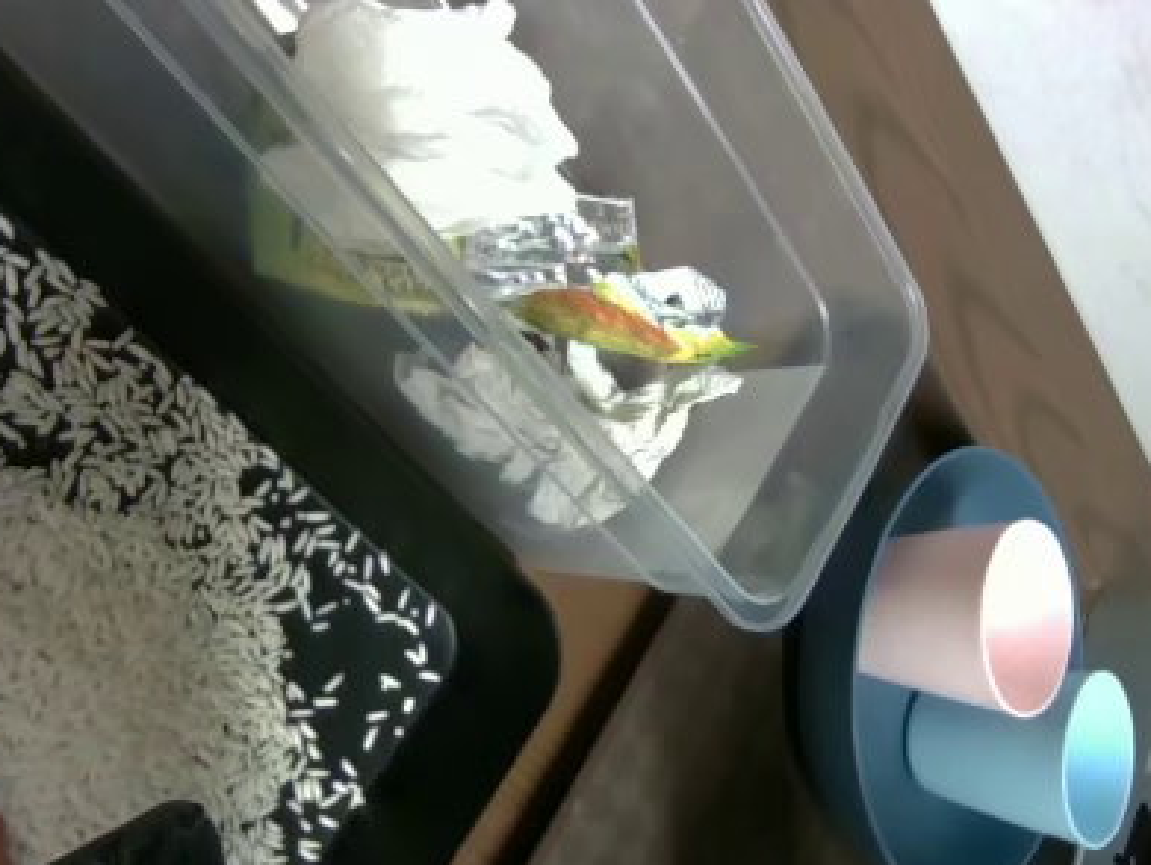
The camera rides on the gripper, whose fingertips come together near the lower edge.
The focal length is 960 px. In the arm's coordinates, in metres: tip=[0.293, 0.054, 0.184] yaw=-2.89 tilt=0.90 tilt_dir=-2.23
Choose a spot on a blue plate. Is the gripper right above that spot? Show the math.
Blue plate: pixel (954, 851)
Spot straight below the gripper: (111, 672)
Error right in the picture ≈ 0.346 m
Error up in the picture ≈ -0.108 m
Picture right, in the arm's axes = (cos(yaw), sin(yaw)) = (cos(-2.89), sin(-2.89)) = (-0.969, -0.249)
Picture up, in the arm's axes = (-sin(yaw), cos(yaw)) = (0.249, -0.969)
Move = error right * picture right + error up * picture up = 0.346 * (-0.969, -0.249) + (-0.108) * (0.249, -0.969) = (-0.362, 0.018) m
Goal = tip + move = (0.293, 0.054) + (-0.362, 0.018) = (-0.069, 0.072) m
Distance to move = sqrt((-0.362)^2 + 0.018^2) = 0.362 m
Lined up (within 0.02 m)? 0.362 >= 0.02, so no
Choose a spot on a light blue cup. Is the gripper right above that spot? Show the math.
Light blue cup: pixel (1040, 772)
Spot straight below the gripper: (111, 672)
Error right in the picture ≈ 0.325 m
Error up in the picture ≈ -0.060 m
Picture right, in the arm's axes = (cos(yaw), sin(yaw)) = (cos(-2.89), sin(-2.89)) = (-0.969, -0.249)
Picture up, in the arm's axes = (-sin(yaw), cos(yaw)) = (0.249, -0.969)
Move = error right * picture right + error up * picture up = 0.325 * (-0.969, -0.249) + (-0.060) * (0.249, -0.969) = (-0.330, -0.023) m
Goal = tip + move = (0.293, 0.054) + (-0.330, -0.023) = (-0.037, 0.031) m
Distance to move = sqrt((-0.330)^2 + (-0.023)^2) = 0.331 m
Lined up (within 0.02 m)? 0.331 >= 0.02, so no
